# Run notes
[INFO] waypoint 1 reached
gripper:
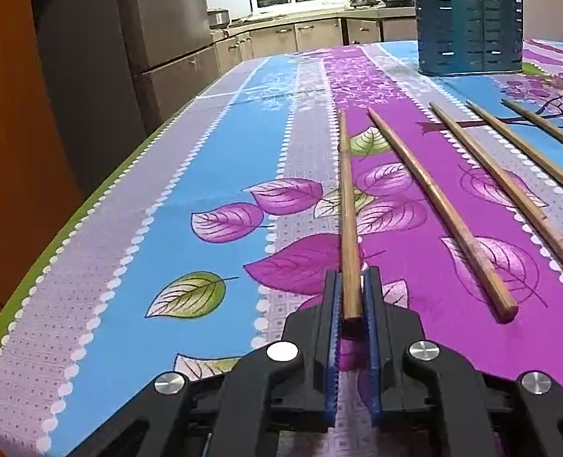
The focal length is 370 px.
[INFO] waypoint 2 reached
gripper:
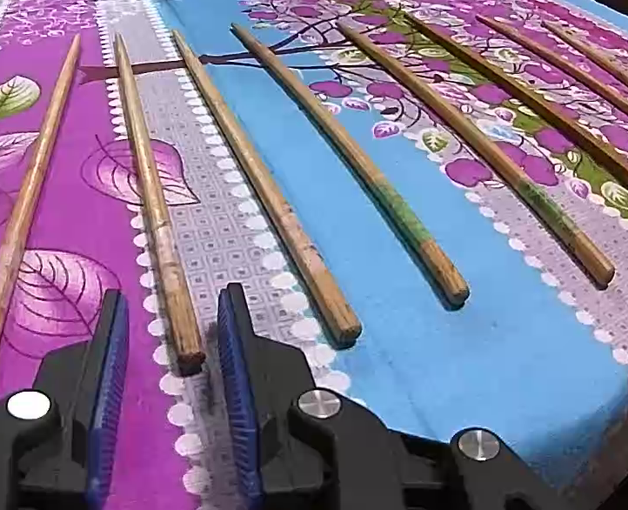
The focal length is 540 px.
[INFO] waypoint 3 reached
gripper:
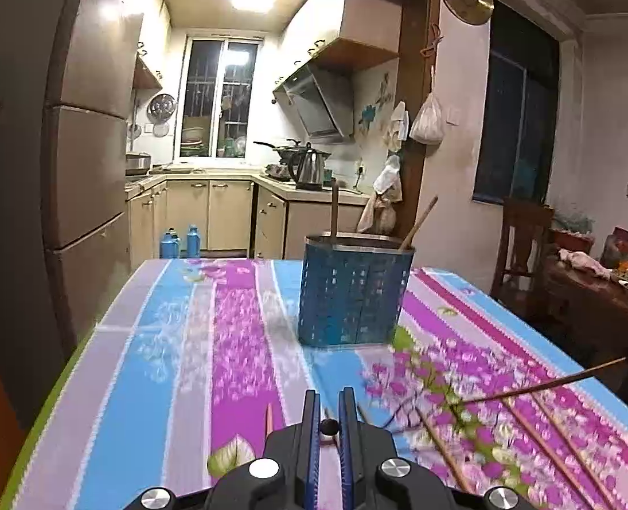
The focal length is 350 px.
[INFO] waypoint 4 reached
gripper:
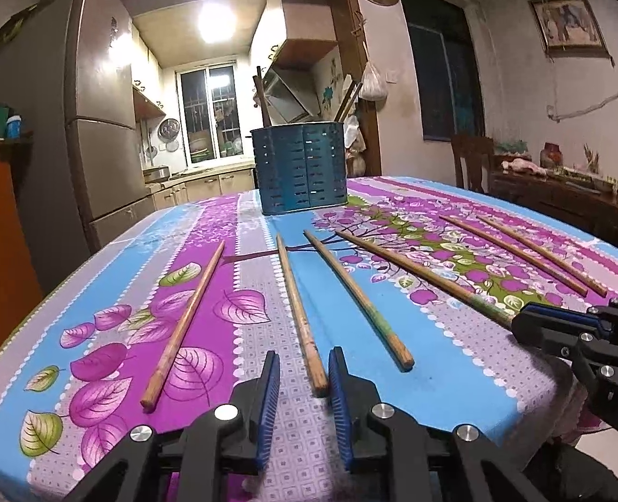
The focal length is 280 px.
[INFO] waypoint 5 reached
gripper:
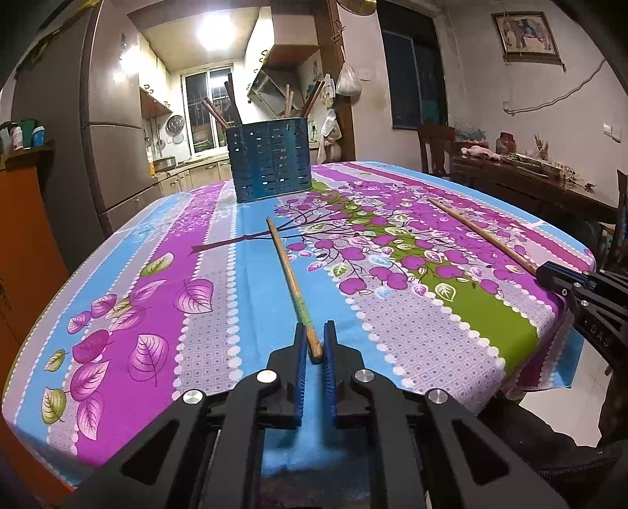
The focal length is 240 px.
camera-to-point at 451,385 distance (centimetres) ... 9.4
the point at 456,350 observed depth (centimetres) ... 11.2
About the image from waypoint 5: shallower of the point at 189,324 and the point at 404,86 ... point at 189,324
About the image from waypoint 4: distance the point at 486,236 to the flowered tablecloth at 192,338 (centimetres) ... 30.9
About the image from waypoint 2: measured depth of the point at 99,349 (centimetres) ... 9.7
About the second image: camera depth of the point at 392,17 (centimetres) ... 35.3
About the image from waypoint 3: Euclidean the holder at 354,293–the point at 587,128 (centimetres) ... 255.0
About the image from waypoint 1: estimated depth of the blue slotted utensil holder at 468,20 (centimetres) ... 34.3
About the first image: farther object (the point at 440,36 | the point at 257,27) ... point at 257,27
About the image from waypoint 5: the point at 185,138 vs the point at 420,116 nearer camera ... point at 420,116
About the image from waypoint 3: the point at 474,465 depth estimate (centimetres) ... 27.4
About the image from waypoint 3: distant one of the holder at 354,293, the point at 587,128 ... point at 587,128
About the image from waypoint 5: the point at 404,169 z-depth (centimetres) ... 62.3
